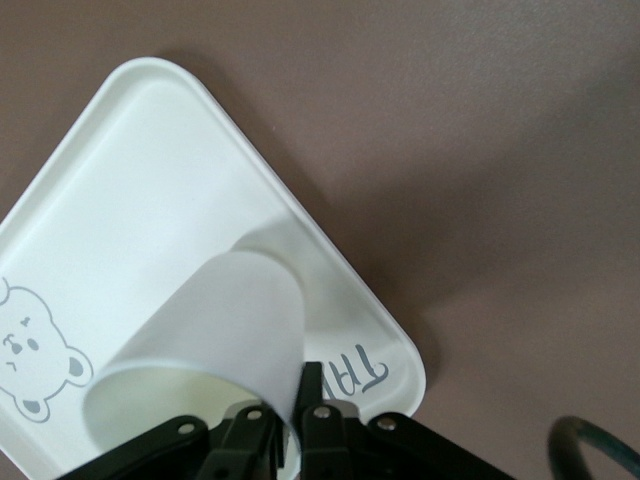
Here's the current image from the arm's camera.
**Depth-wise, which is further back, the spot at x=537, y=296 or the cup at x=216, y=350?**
The spot at x=537, y=296.

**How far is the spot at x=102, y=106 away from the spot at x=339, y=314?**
156 millimeters.

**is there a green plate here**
No.

